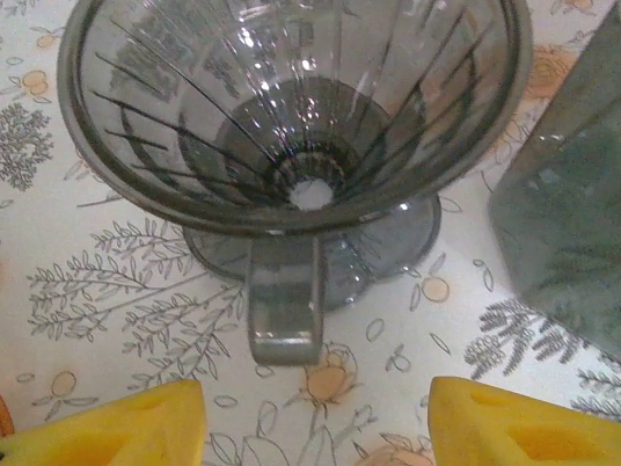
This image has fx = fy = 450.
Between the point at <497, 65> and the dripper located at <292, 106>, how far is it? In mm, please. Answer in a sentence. It comes to 68 mm.
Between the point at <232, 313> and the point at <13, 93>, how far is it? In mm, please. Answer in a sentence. It comes to 156 mm.
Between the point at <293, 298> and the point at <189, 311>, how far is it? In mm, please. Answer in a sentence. It comes to 88 mm.
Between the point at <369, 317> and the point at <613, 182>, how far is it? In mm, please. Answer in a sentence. It comes to 83 mm.
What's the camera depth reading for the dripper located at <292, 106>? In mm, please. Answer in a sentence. The dripper located at <292, 106> sits about 146 mm away.
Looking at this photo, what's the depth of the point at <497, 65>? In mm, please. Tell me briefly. Roughly 96 mm from the viewpoint.
